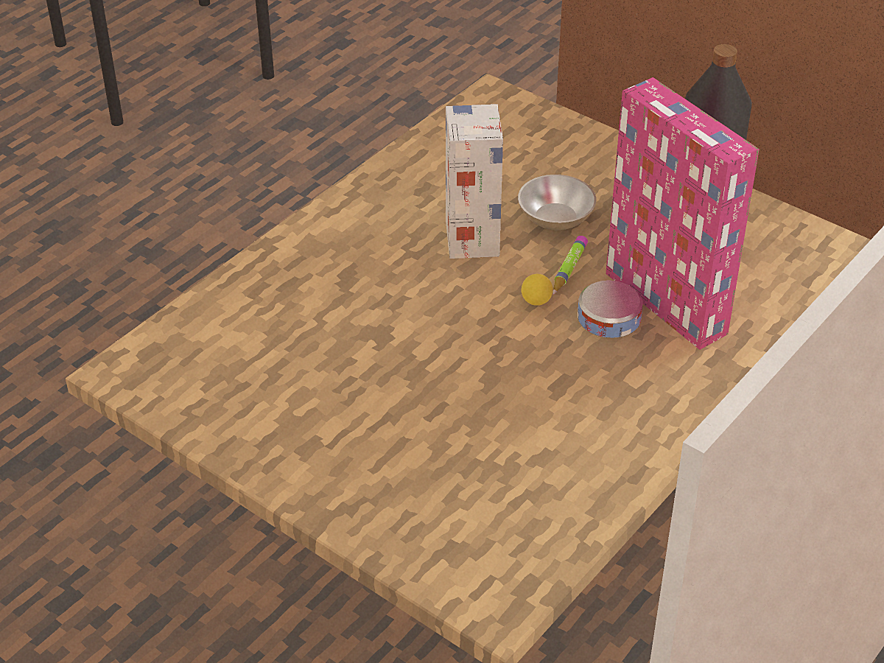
Q: Find the real distance, not the image one, between the can at (610, 309) and the marker at (569, 262). Report lengths in m. Just the number.
A: 0.13
Q: Find the real distance, not the image one, between the box at (679, 210) and the ball at (537, 289). Report lengths in m. Just the number.
A: 0.23
Q: Find the real distance, not the image one, between the spot at pixel (443, 243) and the spot at pixel (605, 328). Report lengths in m. Just the number.
A: 0.29
